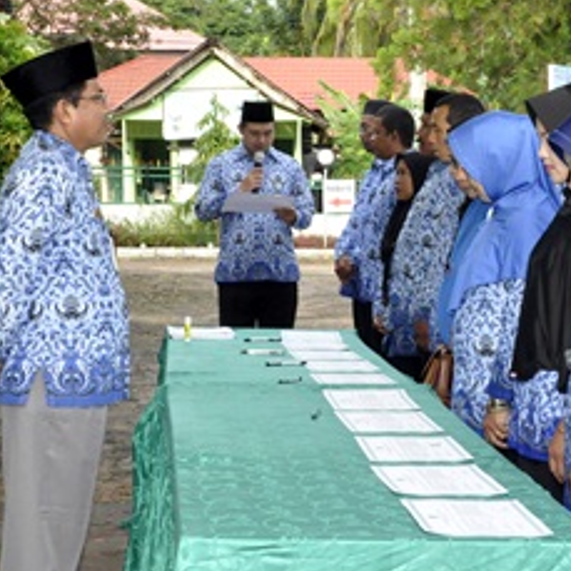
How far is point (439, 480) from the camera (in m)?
2.87
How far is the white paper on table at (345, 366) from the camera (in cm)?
484.4
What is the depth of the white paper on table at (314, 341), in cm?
576.6
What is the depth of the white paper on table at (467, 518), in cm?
253.1
